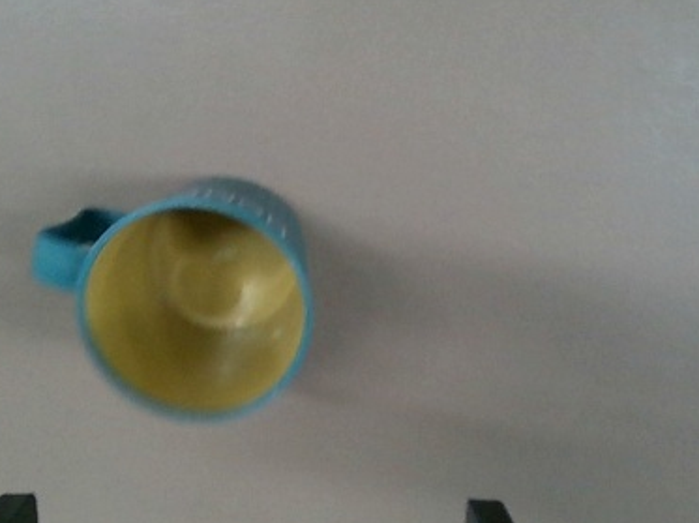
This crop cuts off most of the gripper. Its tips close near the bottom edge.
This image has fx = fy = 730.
Operator: How far ahead, along the approach direction, is the cup at (192, 283) from the gripper fingers?
Robot: 19.0 centimetres
Operator: How much up or down, in end-effector terms, separates the jaws' aim from the cup at (192, 283)?
Robot: up by 2.2 centimetres
Operator: In the photo, does the cup at (192, 283) appear to the left of the hand?
Robot: yes
